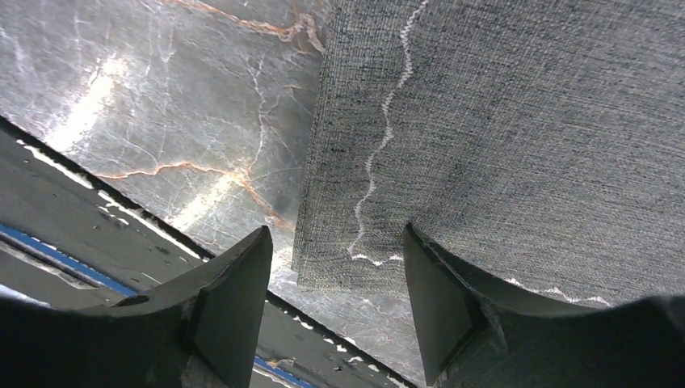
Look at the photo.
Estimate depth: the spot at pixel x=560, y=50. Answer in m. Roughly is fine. 0.10 metres or so.
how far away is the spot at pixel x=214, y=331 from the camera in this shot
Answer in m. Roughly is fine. The depth is 0.08 metres.
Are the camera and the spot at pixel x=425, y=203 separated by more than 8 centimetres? yep
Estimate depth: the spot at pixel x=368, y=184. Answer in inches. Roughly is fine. 5 inches or so.
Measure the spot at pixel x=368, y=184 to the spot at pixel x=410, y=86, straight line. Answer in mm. Roughly 40 millimetres.
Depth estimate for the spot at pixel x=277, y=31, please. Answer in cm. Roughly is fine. Close to 10 centimetres.
